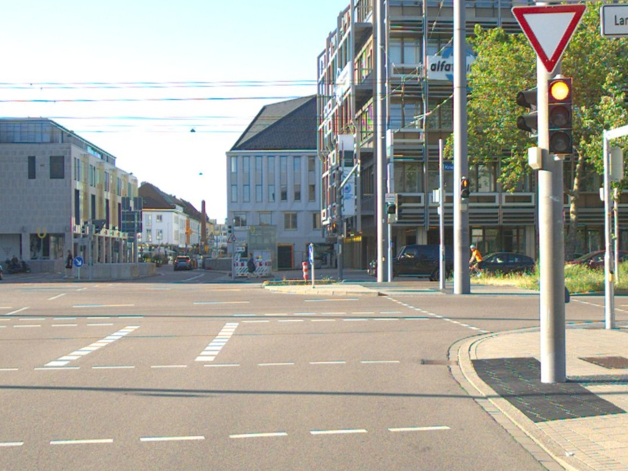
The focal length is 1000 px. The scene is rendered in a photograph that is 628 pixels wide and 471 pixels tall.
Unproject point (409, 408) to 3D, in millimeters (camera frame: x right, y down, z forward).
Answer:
(909, 1565, 9472)

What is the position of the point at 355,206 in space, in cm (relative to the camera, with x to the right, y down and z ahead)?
(278, -187, 6703)

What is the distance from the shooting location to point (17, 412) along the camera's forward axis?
918 cm

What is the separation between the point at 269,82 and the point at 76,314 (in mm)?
13746

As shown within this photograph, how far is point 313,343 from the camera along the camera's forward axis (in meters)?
15.8

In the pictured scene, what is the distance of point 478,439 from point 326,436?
123 cm

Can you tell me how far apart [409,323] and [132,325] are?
17.9 feet

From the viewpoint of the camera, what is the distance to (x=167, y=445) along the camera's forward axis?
25.6ft

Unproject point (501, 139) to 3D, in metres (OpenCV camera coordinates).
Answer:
(11.29, -5.51, 60.06)

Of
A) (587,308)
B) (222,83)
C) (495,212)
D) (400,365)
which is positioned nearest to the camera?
(400,365)

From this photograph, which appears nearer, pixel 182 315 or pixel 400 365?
pixel 400 365

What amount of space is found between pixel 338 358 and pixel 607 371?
3.64m

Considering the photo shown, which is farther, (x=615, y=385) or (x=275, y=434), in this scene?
(x=615, y=385)

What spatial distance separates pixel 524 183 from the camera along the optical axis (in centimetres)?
6800

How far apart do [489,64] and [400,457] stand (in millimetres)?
52608

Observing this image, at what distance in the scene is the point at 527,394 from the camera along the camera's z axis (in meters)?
10.4

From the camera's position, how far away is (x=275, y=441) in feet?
26.2

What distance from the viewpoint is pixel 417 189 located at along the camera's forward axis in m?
67.2

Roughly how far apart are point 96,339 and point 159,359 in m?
3.57

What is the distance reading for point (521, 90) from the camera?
57.9 meters

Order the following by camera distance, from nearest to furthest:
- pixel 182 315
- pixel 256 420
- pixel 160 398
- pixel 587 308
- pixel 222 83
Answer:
1. pixel 256 420
2. pixel 160 398
3. pixel 182 315
4. pixel 587 308
5. pixel 222 83

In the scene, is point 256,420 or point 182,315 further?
point 182,315

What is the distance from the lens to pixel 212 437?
807cm
